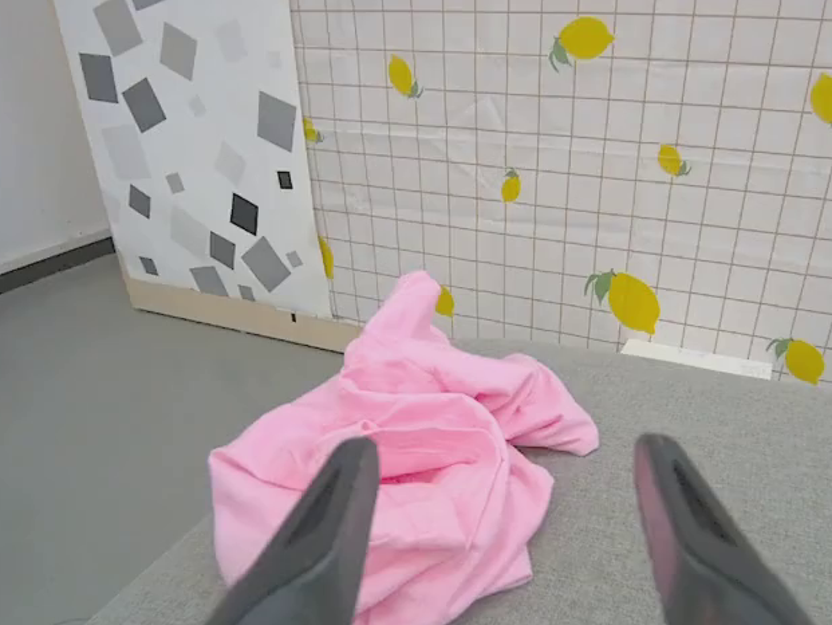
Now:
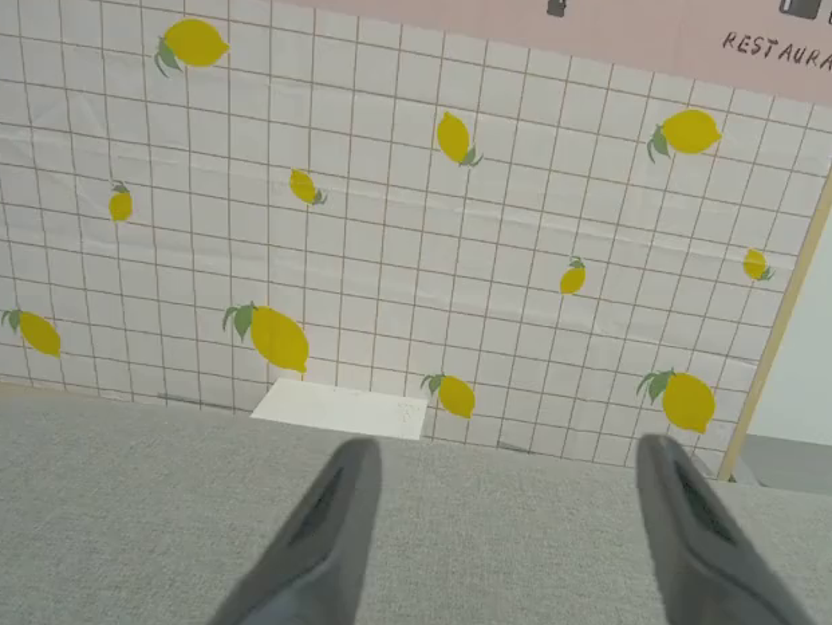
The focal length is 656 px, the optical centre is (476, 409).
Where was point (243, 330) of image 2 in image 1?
[601, 295]
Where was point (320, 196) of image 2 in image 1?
[686, 167]
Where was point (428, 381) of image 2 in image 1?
[774, 345]
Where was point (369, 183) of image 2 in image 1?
[734, 151]
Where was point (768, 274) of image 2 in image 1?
out of view
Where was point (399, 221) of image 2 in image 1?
[762, 187]
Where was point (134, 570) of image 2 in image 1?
[622, 456]
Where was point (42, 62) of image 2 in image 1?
[459, 72]
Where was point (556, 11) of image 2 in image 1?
out of view
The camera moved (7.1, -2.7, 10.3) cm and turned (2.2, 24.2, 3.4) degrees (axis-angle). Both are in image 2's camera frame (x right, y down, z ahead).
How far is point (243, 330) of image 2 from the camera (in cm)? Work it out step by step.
Match in image 1: (601, 295)
Lens distortion: small
Without the rotation = (601, 295) rotated by (-2.2, -24.2, -3.4) degrees = (313, 321)
Shift in x = 313 − 243 = 70 px
Pixels from centre = 313 − 476 = -163 px
Depth = (focal length × move right − pixels from centre × move ahead) ÷ shift = (656 × 7.1 − (-163) × 10.3) ÷ 70 = (4657.6 − (-1678.9)) ÷ 70 = 6336.5 ÷ 70 = 90.5 cm
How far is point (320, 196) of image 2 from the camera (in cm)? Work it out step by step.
Match in image 1: (686, 167)
Lens distortion: small
Without the rotation = (686, 167) rotated by (-2.2, -24.2, -3.4) degrees = (388, 201)
Shift in x = 388 − 320 = 68 px
Pixels from centre = 388 − 476 = -88 px
Depth = (focal length × move right − pixels from centre × move ahead) ÷ shift = (656 × 7.1 − (-88) × 10.3) ÷ 68 = (4657.6 − (-906.4)) ÷ 68 = 5564 ÷ 68 = 81.8 cm
